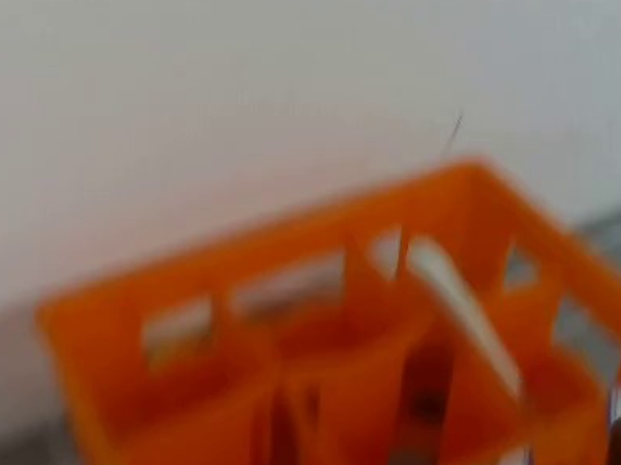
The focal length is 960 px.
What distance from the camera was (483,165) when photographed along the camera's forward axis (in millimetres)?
431

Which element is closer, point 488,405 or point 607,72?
point 488,405

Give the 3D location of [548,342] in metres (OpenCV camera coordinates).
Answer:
(0.104, 0.048, 0.421)

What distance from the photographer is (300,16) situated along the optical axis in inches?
15.34

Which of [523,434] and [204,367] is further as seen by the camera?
[204,367]

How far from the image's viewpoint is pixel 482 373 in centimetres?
36.3

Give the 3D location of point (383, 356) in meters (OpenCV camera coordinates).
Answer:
(0.027, 0.046, 0.353)

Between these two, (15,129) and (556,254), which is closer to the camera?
(15,129)

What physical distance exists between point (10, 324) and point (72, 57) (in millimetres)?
132

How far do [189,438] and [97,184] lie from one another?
0.389 feet

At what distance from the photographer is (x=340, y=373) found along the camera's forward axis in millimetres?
345

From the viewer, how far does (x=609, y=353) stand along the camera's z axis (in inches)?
20.54

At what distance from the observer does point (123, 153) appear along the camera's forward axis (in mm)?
390

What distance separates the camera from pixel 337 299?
1.397 feet

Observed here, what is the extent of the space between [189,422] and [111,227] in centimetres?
11.7

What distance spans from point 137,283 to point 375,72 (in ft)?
0.486

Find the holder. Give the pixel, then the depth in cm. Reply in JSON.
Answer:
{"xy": [345, 438], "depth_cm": 37.5}

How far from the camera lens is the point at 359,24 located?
1.340 ft
